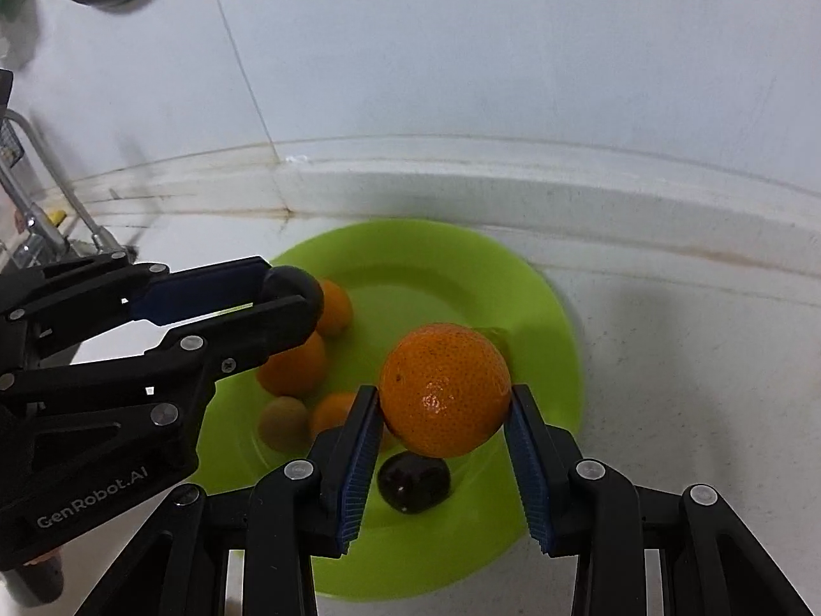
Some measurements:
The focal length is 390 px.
Question: Would the larger orange @ <446, 385> go between two walls 1 in apart? Write 1 for yes and 0 for no.
Answer: 0

Question: Tell which is farther away: the dark round fruit @ <414, 482> or the larger orange @ <446, 385>.
Answer: Comparing the larger orange @ <446, 385> and the dark round fruit @ <414, 482>, the more distant object is the dark round fruit.

